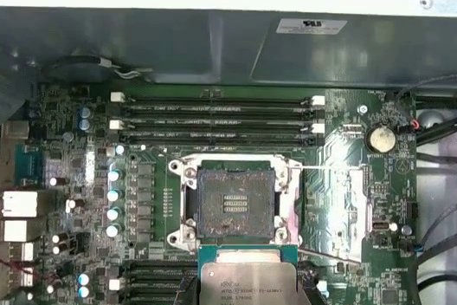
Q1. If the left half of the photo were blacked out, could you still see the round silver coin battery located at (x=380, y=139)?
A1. Yes

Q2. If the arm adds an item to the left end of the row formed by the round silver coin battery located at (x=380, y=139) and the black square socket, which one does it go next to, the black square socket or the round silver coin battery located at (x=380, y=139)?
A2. The black square socket

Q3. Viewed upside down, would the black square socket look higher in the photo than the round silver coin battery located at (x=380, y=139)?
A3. Yes

